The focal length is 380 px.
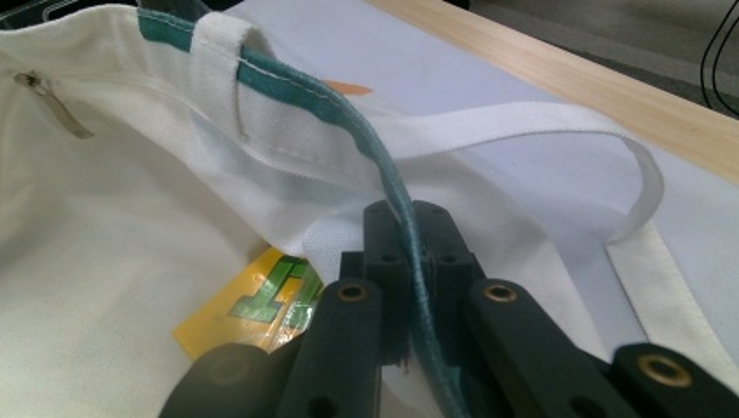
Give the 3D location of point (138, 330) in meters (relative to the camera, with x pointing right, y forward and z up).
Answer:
(-0.111, 0.182, -0.058)

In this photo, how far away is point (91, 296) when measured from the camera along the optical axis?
0.622 feet

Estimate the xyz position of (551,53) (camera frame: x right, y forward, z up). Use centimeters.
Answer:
(15.7, 32.1, 13.4)

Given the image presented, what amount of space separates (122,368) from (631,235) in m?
0.254

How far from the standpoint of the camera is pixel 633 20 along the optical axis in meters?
1.284

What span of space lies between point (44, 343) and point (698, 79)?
5.312 feet

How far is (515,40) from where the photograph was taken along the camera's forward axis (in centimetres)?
34.2

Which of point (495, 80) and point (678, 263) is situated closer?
point (678, 263)

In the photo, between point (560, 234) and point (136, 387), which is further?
point (560, 234)

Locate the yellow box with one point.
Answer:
(253, 302)

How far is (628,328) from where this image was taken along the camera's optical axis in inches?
6.64

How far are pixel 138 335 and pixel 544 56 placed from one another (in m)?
0.353

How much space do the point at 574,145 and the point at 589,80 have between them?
94mm

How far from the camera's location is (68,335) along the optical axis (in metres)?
0.178

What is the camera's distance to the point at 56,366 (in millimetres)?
169

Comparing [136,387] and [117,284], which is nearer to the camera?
[136,387]

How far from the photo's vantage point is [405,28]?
35.0cm

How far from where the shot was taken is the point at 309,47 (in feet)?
1.192
